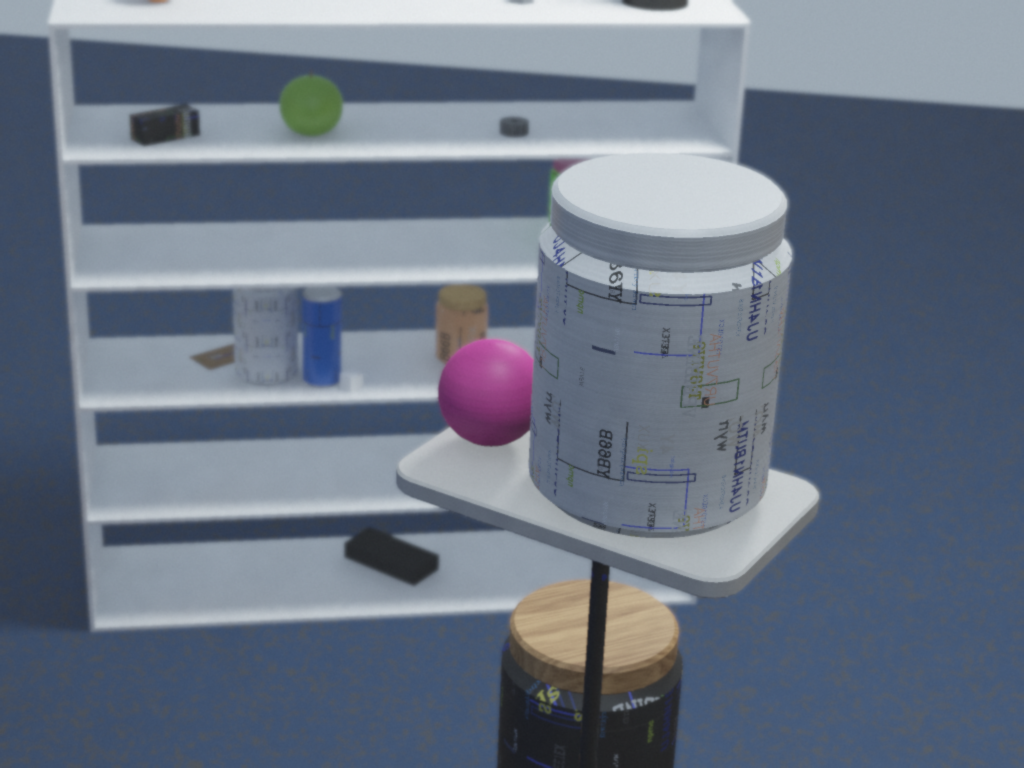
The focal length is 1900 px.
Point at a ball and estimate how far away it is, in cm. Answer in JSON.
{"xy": [487, 392], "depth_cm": 68.3}
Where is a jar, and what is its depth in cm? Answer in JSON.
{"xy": [658, 342], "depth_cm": 61.3}
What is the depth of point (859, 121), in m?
4.911
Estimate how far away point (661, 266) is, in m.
0.605
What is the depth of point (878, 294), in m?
3.868
